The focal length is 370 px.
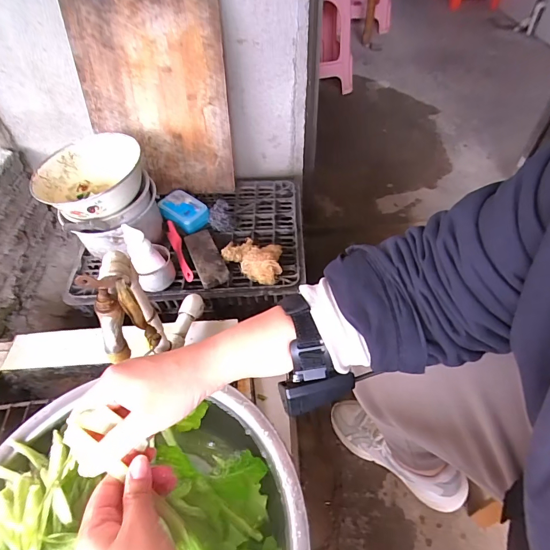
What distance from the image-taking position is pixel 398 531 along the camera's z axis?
683mm

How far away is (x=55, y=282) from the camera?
1039mm

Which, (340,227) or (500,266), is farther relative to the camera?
(340,227)

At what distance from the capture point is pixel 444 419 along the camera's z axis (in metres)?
0.380

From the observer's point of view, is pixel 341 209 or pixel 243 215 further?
pixel 341 209

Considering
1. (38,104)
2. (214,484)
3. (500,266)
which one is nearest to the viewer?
(500,266)

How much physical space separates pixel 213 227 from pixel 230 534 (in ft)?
1.938

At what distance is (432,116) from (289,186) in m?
1.272

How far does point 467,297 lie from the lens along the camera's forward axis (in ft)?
0.912

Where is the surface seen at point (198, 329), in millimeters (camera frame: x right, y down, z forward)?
(-141, 100, 678)

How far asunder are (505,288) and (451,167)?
4.676 ft

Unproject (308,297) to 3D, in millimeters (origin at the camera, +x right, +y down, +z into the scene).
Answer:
(30, 20, 327)

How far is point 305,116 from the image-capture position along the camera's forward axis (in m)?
0.972

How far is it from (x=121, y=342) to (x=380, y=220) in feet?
3.504

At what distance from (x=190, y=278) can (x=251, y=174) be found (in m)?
0.438

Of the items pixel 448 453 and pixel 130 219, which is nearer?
pixel 448 453

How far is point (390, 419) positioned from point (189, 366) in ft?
0.836

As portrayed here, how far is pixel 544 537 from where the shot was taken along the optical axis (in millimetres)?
189

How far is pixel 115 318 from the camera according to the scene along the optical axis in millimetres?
350

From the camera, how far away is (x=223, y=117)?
831 mm

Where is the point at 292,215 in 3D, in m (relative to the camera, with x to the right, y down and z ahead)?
(0.041, -0.142, 0.878)

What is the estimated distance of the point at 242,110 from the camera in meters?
0.917

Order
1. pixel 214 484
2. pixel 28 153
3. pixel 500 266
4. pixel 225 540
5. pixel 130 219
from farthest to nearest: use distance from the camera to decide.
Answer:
1. pixel 28 153
2. pixel 130 219
3. pixel 214 484
4. pixel 225 540
5. pixel 500 266
